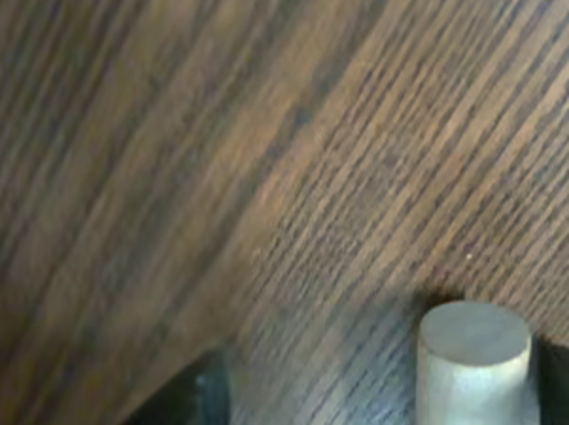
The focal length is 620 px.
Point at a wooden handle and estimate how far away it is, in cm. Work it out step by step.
Position in the image: (475, 339)
Endpoints: (416, 400), (522, 404)
Size in pixels = √((522 − 416)² + (404 − 400)²) = 106 px
Actual size ≈ 1.5 cm
Distance = focal length × actual size ÷ size in pixels = 620 × 1.5 ÷ 106 = 8.8 cm
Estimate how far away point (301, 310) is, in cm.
10.0
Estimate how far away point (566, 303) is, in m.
0.095
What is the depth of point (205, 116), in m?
0.092
